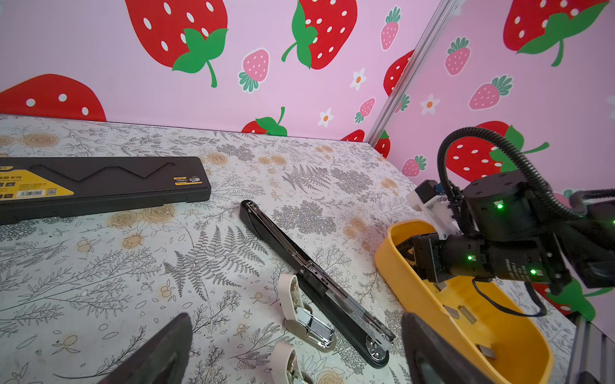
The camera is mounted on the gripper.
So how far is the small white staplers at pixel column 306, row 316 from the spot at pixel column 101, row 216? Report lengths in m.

0.297 metres

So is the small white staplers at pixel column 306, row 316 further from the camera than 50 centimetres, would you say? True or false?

false

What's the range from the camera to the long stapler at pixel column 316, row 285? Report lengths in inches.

11.8 inches

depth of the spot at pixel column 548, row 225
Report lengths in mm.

226 millimetres

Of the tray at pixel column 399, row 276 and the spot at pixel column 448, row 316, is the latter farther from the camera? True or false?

false

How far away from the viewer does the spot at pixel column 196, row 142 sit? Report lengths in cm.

47.1 centimetres

